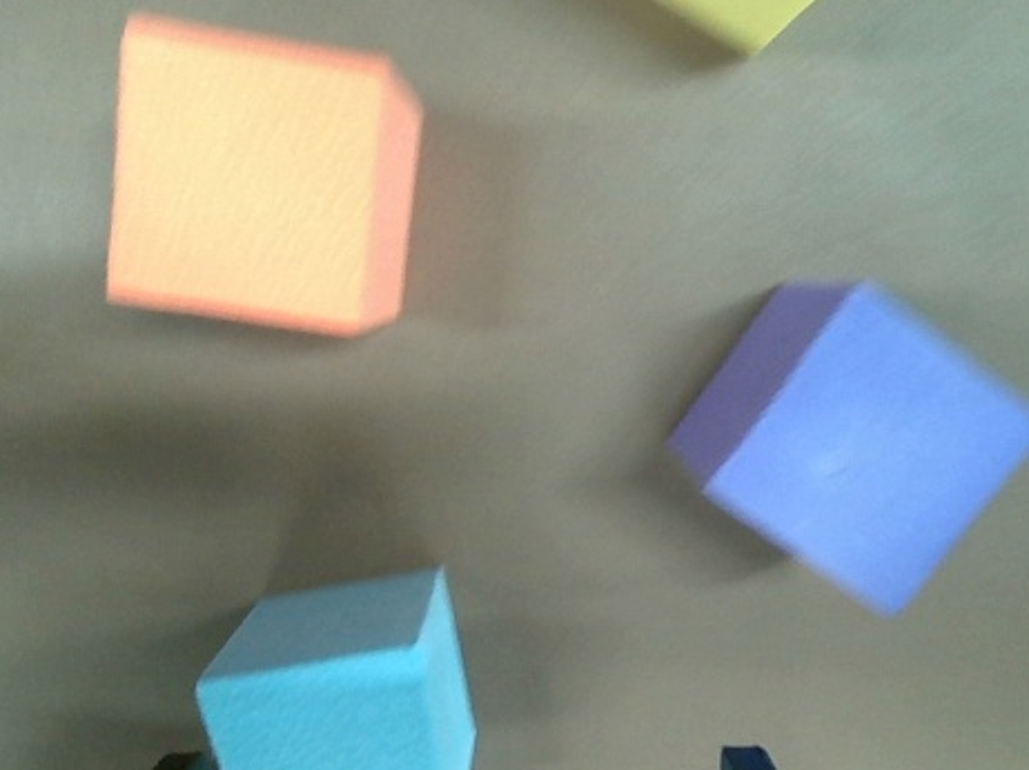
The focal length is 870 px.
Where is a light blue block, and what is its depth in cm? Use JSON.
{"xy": [332, 702], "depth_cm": 21.8}
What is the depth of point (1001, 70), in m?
0.25
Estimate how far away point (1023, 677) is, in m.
0.28
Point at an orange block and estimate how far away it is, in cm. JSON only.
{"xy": [263, 170], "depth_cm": 19.4}
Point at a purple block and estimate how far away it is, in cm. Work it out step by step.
Position in the image: (847, 430)
Endpoints: (778, 544), (933, 329)
Span in pixels = sqrt((933 - 778)^2 + (544 - 329)^2) = 265 px
True span: about 6.3 cm
Distance from the camera = focal length * true span / span in pixels = 870 * 6.3 / 265 = 20.7 cm
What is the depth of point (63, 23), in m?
0.25
